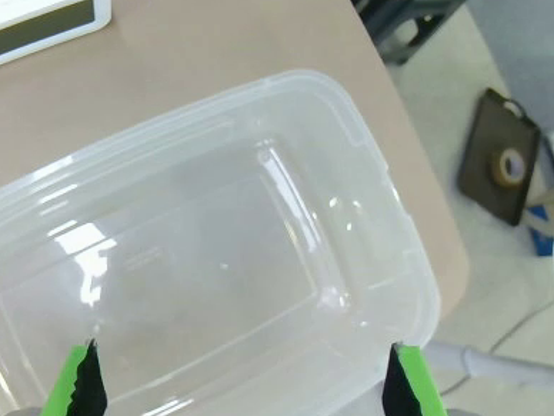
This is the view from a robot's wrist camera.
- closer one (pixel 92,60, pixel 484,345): pixel 92,60
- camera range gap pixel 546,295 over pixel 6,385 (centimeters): 128.3
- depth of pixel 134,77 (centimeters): 40.1
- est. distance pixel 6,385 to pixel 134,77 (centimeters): 26.6
